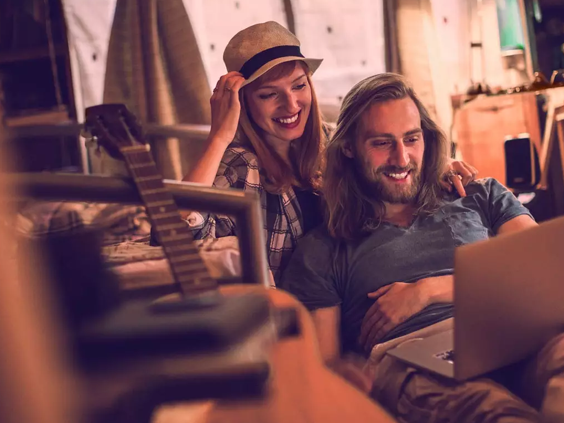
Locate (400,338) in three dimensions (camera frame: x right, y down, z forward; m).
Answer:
(0.23, 0.24, 1.43)

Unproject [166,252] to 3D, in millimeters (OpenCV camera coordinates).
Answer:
(-84, 30, 541)

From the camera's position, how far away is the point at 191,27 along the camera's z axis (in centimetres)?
257

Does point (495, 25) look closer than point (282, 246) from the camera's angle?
No

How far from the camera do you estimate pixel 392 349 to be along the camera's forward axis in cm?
129

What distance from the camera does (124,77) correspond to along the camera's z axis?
8.51 feet

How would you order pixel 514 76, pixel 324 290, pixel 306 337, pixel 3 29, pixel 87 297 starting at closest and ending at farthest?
pixel 87 297 → pixel 306 337 → pixel 324 290 → pixel 3 29 → pixel 514 76

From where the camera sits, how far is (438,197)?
173cm

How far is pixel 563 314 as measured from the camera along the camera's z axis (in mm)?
1119

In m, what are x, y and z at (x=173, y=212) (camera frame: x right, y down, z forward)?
(-0.08, 0.00, 0.58)

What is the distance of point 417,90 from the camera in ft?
9.60

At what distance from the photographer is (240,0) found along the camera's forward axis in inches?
116

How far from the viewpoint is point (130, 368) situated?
8.5 inches

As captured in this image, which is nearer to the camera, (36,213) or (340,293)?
(36,213)

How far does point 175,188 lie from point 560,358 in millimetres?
741

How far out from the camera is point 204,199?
599 mm

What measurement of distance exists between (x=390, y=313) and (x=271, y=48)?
0.78m

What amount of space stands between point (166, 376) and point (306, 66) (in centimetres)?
177

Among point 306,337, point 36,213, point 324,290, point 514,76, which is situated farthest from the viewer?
point 514,76

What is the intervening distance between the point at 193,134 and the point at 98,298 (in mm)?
2231

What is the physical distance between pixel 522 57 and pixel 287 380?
300 cm

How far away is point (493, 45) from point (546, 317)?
2298 mm
